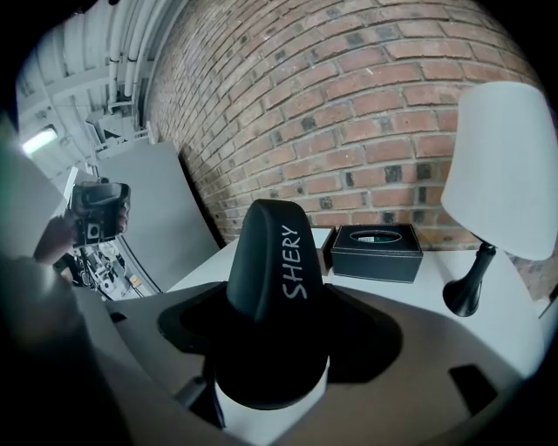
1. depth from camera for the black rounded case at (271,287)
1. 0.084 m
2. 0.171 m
1
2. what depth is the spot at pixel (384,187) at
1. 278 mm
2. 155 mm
1
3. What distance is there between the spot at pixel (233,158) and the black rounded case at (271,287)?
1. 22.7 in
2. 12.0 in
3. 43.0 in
1
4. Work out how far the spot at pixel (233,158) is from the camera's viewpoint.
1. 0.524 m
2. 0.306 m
1
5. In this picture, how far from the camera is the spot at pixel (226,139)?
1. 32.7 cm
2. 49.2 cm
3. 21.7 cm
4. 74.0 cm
2
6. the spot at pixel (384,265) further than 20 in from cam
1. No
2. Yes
1
